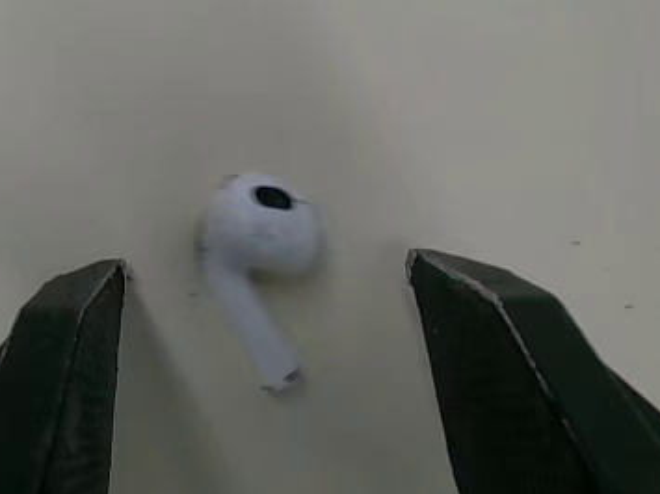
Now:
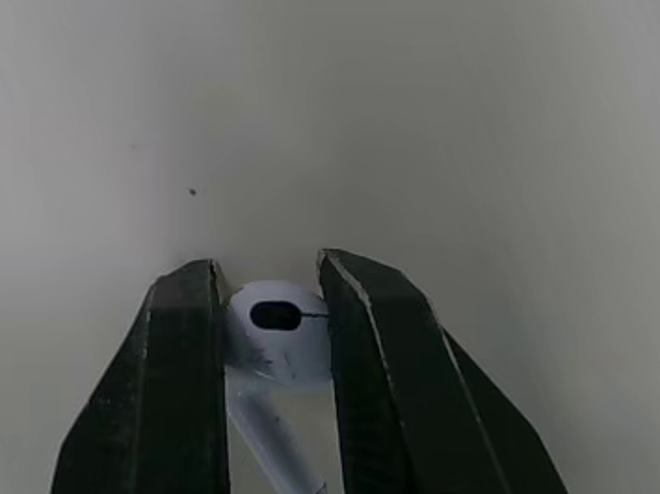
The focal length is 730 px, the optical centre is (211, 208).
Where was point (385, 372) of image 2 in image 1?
on the gripper
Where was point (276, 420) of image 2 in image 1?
moved
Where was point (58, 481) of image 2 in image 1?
on the gripper
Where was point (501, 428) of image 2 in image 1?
on the gripper
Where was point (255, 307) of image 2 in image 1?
moved
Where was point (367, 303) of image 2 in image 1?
on the gripper
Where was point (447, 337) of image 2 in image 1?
on the gripper
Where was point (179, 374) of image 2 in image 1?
on the gripper
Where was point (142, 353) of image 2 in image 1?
on the gripper
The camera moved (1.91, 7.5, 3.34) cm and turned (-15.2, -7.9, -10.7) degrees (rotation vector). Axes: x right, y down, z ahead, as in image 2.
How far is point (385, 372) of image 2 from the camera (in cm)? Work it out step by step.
Match in image 1: it moves with the camera, so can't triangulate
Depth by eye ~ 7.0 cm
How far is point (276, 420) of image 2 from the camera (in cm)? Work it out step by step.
Match in image 1: it moved, so can't triangulate
Depth by eye ~ 9.7 cm
